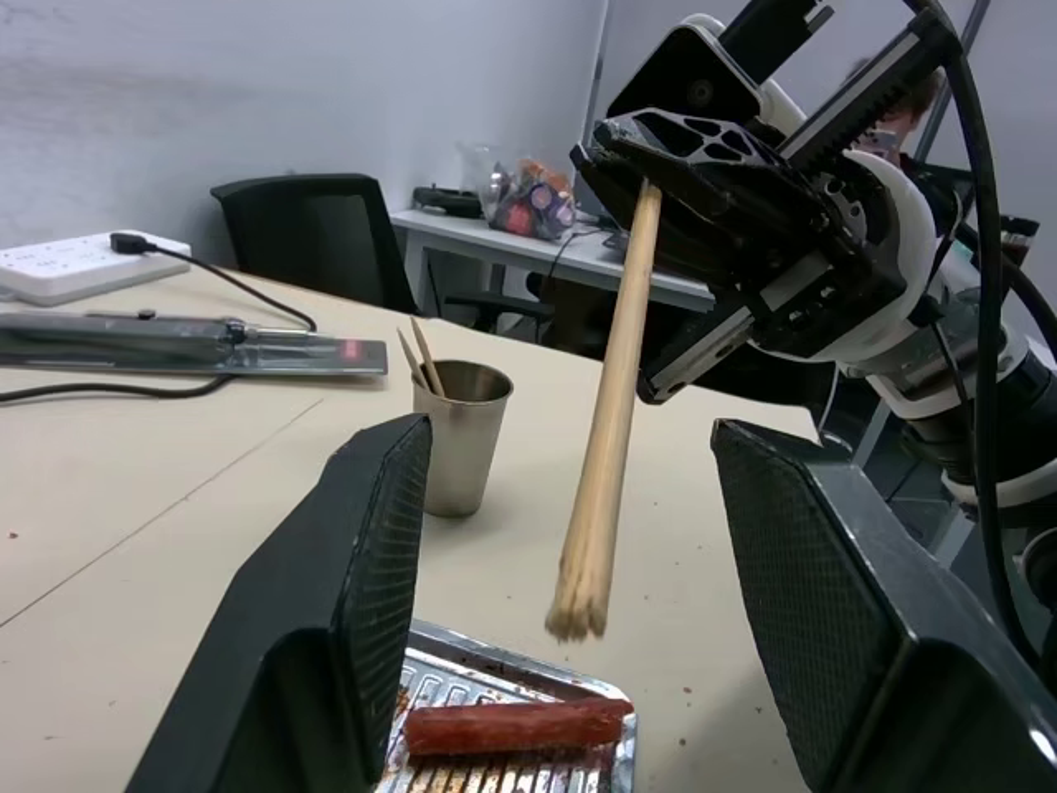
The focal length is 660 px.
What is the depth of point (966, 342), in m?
0.247
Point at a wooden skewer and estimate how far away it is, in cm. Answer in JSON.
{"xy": [578, 610], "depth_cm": 7.0}
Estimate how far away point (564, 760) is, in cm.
26.6
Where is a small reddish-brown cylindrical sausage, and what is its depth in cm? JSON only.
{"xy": [588, 722], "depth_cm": 26.8}
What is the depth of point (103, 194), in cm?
76.0
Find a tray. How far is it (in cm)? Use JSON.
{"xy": [450, 669], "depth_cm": 30.0}
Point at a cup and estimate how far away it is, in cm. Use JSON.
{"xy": [468, 417], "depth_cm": 38.4}
